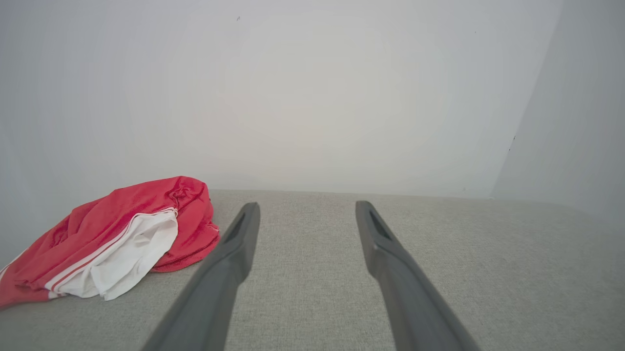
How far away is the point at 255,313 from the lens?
0.793ft

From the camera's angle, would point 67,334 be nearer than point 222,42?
Yes

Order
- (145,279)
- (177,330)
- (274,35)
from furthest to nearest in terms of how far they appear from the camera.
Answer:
(274,35), (145,279), (177,330)

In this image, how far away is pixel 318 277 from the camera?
282mm

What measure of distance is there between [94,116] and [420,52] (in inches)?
31.24

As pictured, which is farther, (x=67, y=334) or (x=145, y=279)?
(x=145, y=279)

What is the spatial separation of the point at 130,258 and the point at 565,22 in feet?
3.400

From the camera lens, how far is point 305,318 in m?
0.238

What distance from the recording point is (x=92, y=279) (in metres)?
0.261

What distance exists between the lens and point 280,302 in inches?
9.97

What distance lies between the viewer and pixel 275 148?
0.625 m

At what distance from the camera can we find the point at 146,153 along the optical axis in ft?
1.926

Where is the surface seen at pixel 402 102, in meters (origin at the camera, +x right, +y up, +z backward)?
(0.229, 0.173, -0.625)

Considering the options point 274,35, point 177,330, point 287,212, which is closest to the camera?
point 177,330

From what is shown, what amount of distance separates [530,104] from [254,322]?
89.0 centimetres

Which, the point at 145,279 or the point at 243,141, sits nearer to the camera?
the point at 145,279

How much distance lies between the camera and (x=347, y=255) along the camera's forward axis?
315 millimetres

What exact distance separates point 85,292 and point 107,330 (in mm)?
63

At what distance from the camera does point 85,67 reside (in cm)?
49.6

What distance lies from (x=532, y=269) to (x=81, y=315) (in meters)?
0.526

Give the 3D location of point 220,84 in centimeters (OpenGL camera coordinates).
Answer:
(-21.5, 19.4, -54.9)

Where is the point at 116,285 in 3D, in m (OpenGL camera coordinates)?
(-0.223, -0.133, -0.258)

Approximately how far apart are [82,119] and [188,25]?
0.338m
